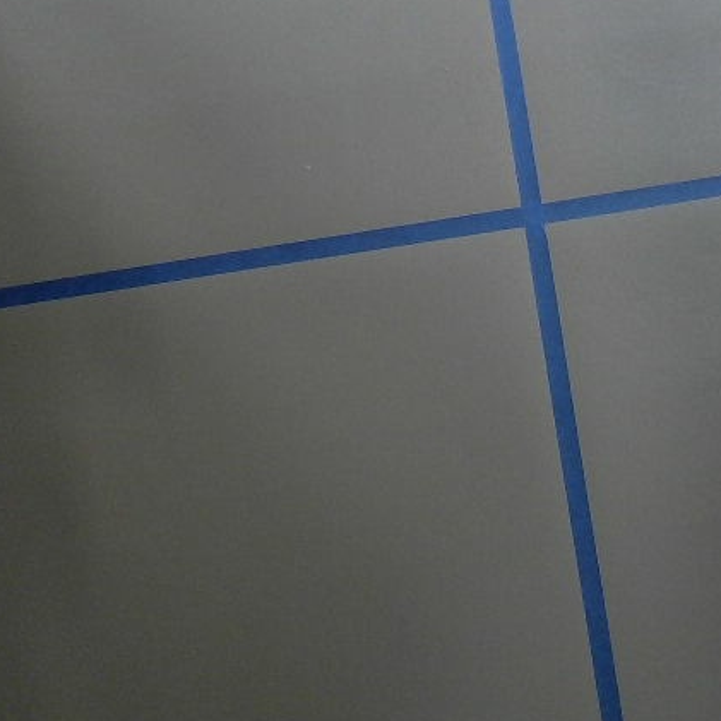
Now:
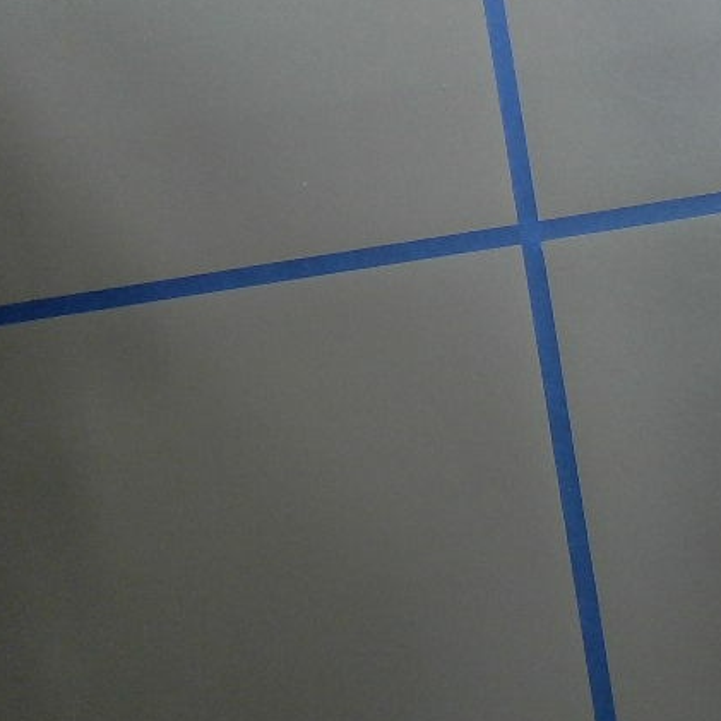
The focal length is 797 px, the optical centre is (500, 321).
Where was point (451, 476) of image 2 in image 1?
[454, 460]
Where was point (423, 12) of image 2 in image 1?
out of view
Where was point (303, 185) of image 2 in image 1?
[306, 168]
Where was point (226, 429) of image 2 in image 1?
[228, 412]
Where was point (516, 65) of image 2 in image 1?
[519, 49]
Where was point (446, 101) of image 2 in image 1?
[449, 84]
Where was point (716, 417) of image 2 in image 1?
[720, 400]
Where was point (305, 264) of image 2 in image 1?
[308, 247]
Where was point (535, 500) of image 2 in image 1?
[538, 484]
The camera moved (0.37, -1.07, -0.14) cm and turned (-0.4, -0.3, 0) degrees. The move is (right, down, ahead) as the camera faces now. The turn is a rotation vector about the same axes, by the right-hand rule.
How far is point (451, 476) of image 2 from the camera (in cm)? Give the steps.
Match in image 1: (454, 460)
Lens distortion: small
Corrected for the turn = (454, 460) rotated by (0.4, 0.3, 0) degrees = (458, 454)
Disparity in y = 454 − 476 = -22 px
Pixels from centre = 454 − 321 = 133 px
Depth = (focal length × move down − pixels from centre × move ahead) / disparity = (797 × (-1.07) − 133 × (-0.14)) / (-22) = (-852.79 − (-18.62)) / (-22) = -834.17 / (-22) = 37.9 cm
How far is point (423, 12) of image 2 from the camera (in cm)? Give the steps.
Match in image 1: out of view, so can't triangulate
Estimated depth ≈ 39.0 cm
